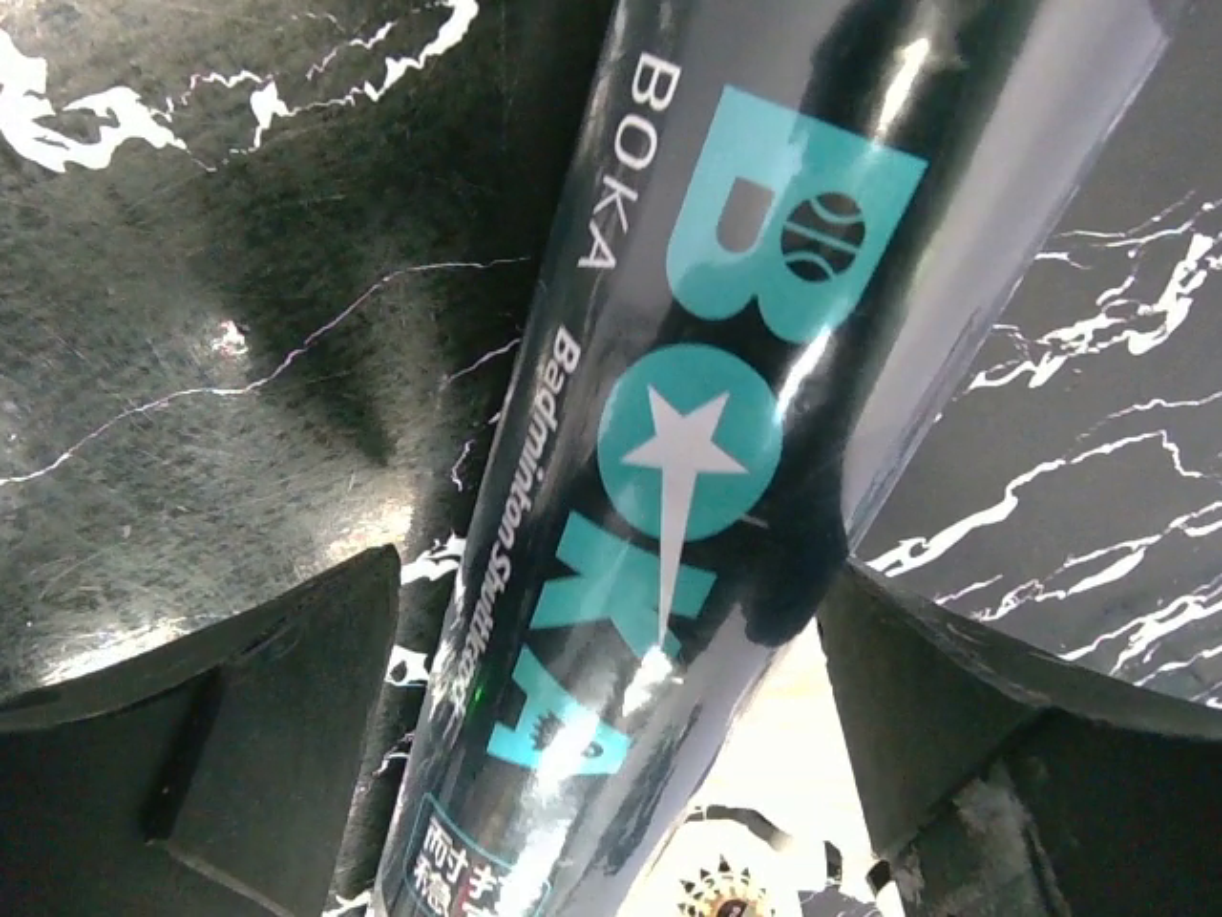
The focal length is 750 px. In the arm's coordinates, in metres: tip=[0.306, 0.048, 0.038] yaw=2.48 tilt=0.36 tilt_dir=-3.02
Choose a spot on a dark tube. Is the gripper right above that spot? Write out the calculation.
Dark tube: at (816, 191)
Spot straight below the gripper: (604, 561)
Gap right in the picture ~ 0.015 m
Gap up in the picture ~ 0.080 m
Picture right, in the arm's axes = (cos(yaw), sin(yaw)) = (cos(2.48), sin(2.48)) = (-0.789, 0.614)
Picture up, in the arm's axes = (-sin(yaw), cos(yaw)) = (-0.614, -0.789)
Move = gap right * picture right + gap up * picture up = 0.015 * (-0.789, 0.614) + 0.080 * (-0.614, -0.789) = (-0.061, -0.054) m
Goal = tip + move = (0.306, 0.048) + (-0.061, -0.054) = (0.245, -0.006) m
Length of the move = sqrt((-0.061)**2 + (-0.054)**2) = 0.081 m
Lined up (within 0.02 m)? 0.081 >= 0.02, so no
